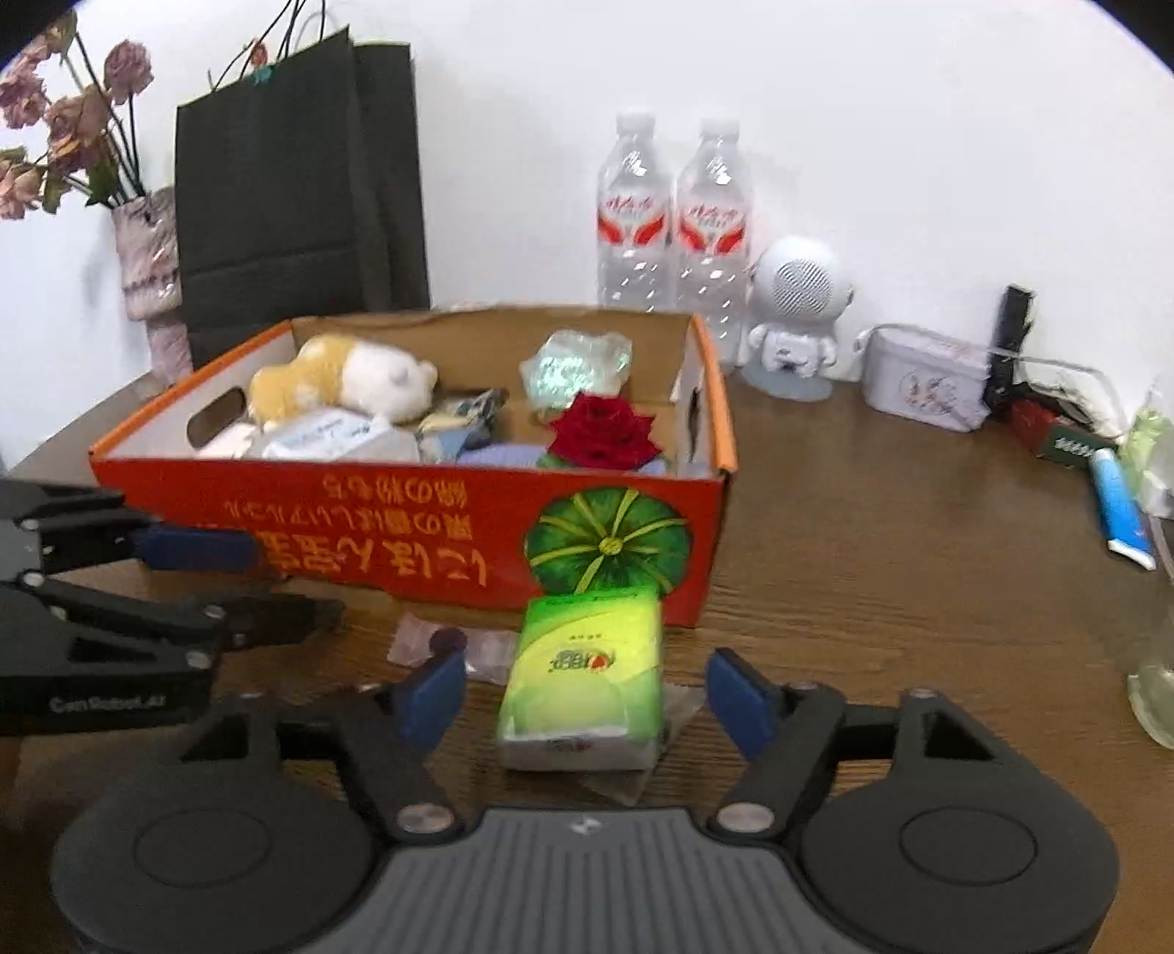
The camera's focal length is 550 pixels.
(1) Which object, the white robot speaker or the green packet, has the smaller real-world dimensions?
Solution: the green packet
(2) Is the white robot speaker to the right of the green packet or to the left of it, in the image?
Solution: right
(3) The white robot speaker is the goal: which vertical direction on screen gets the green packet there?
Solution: up
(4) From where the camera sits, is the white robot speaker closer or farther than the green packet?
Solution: farther
